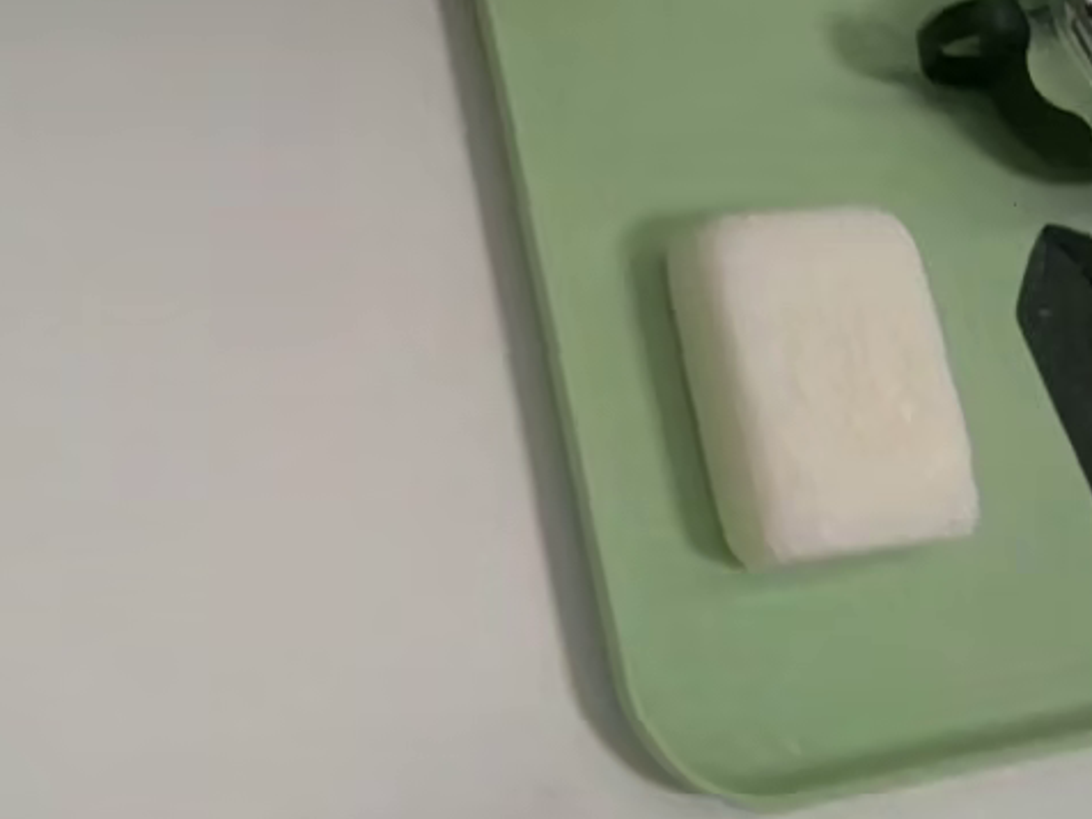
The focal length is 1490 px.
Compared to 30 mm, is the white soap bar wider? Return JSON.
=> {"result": true}
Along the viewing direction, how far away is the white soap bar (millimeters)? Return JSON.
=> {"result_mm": 348}
